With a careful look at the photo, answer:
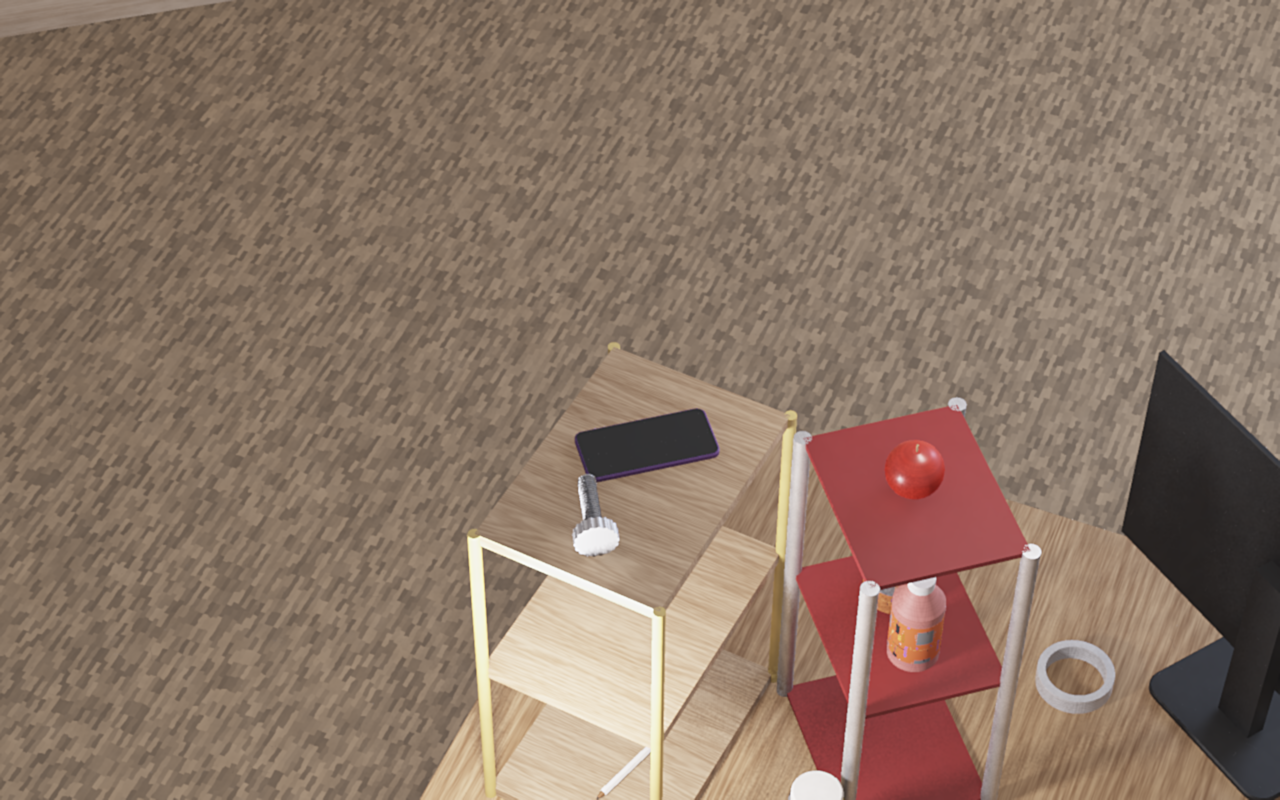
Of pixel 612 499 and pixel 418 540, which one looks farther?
pixel 418 540

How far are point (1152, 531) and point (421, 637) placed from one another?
1496mm

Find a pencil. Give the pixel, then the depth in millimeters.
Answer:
(624,772), 3229 millimeters

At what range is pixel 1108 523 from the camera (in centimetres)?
460.0

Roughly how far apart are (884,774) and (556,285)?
1.914 metres

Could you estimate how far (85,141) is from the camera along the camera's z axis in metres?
5.251

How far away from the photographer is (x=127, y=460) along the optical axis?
184.61 inches

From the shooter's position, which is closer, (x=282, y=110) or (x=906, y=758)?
(x=906, y=758)

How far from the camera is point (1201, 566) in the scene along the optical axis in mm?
3269

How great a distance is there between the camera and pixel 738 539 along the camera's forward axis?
318.0cm

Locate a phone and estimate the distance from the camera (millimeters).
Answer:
(647, 445), 2954 millimeters

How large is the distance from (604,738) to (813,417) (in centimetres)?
157.8

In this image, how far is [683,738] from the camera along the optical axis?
3.273m

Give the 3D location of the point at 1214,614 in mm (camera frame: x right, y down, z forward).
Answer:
(703, 262, 3287)

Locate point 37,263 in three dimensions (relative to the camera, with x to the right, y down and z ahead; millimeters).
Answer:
(-1126, -255, 5020)

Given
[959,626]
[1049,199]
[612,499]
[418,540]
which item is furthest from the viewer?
[1049,199]

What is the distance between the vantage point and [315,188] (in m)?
5.162

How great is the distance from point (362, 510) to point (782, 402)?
77.3 cm

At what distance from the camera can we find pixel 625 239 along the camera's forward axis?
507.0cm
